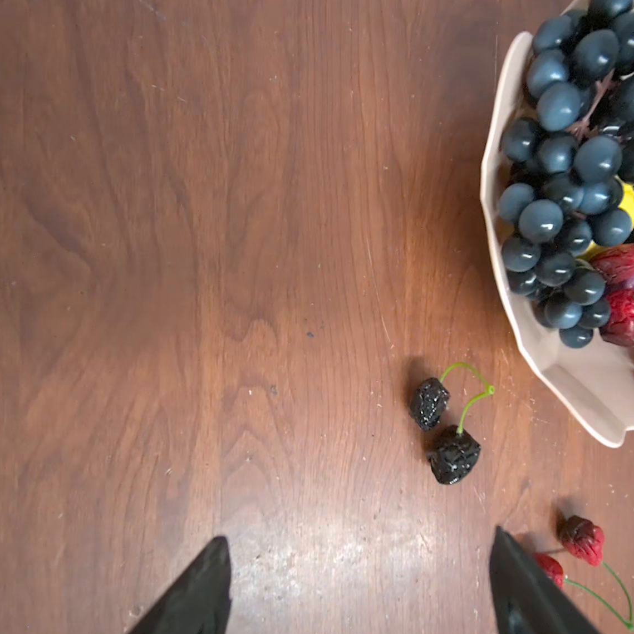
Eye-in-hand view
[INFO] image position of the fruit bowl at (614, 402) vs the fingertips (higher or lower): higher
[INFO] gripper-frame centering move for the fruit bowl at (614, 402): right by 154 mm / down by 47 mm
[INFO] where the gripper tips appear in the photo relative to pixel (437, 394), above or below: below
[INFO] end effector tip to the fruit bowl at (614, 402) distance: 202 mm
